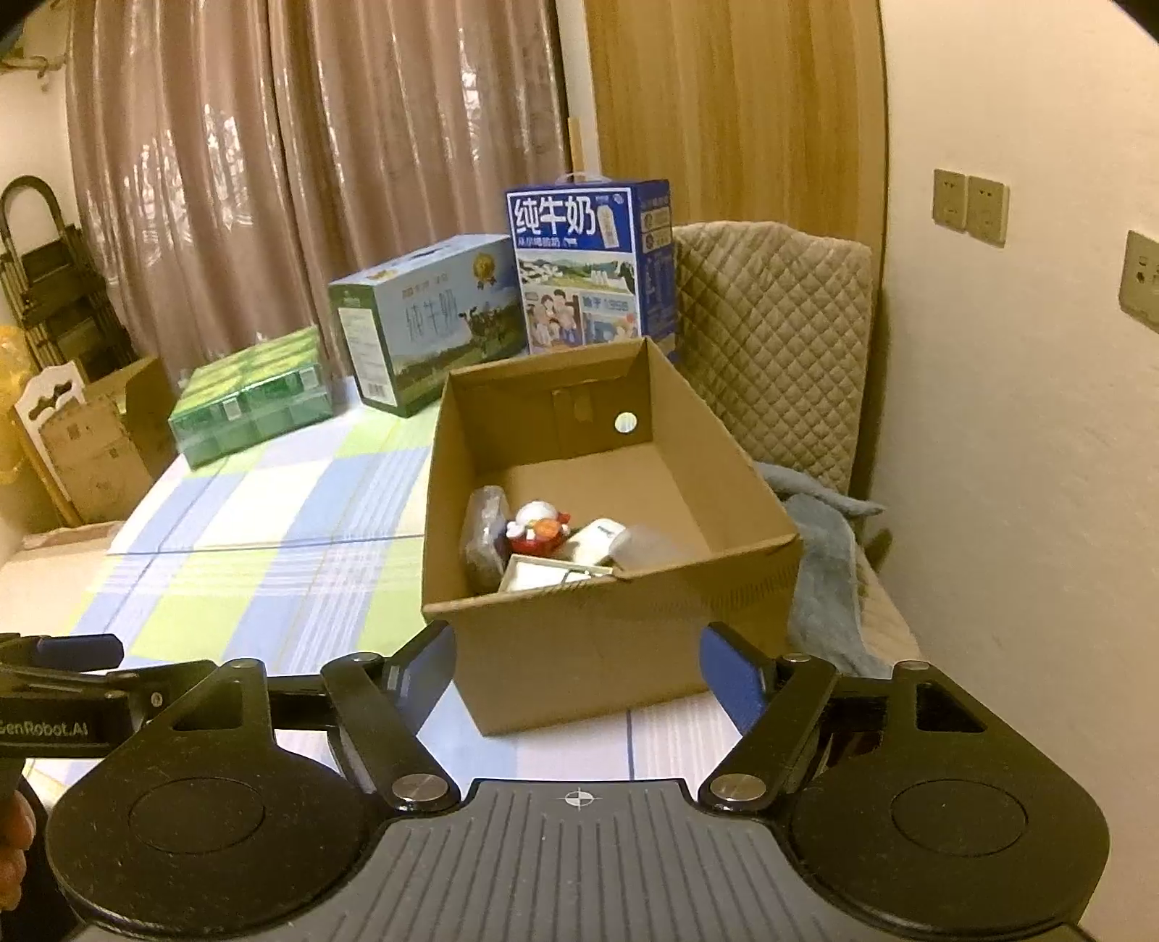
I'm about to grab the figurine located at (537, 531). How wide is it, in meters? It's about 0.054 m across.
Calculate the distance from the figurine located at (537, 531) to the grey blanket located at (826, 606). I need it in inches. Straight line: 19.9 in.
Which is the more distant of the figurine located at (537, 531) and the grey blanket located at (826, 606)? The grey blanket is the farther one.
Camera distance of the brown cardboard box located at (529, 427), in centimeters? Roughly 58.6 cm from the viewpoint.
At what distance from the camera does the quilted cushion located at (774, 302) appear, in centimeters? It's 79.4 cm away.
